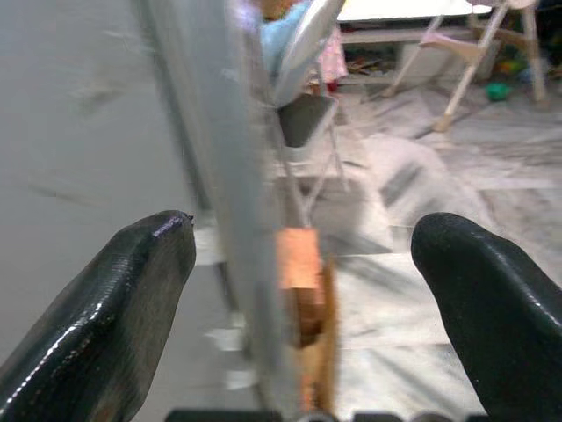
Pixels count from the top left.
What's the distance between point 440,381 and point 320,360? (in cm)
Approx. 27.7 centimeters.

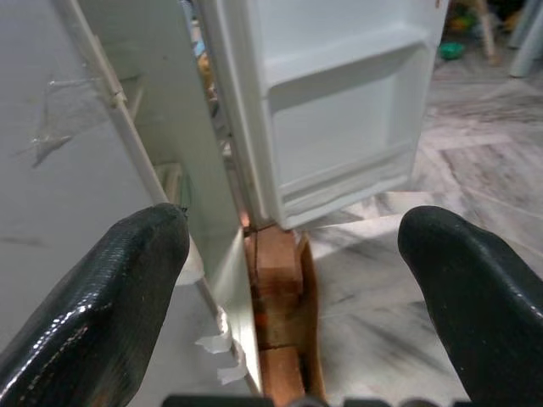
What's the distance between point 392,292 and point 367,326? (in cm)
Approx. 12.0 centimeters.

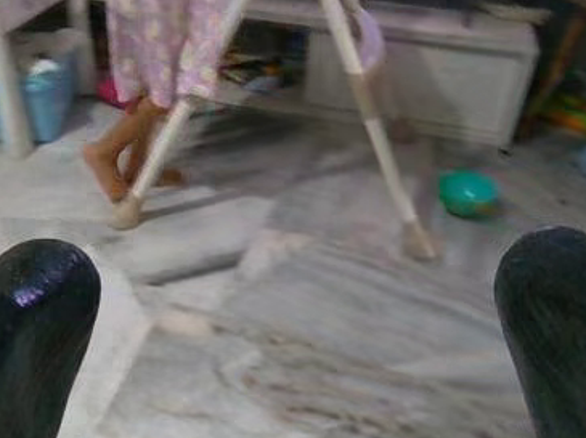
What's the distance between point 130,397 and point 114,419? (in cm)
Approx. 4.7 centimeters.

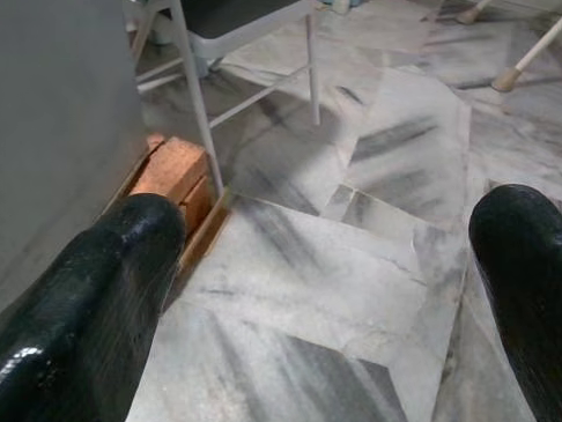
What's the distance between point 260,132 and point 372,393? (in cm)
Approx. 75.1 centimeters.

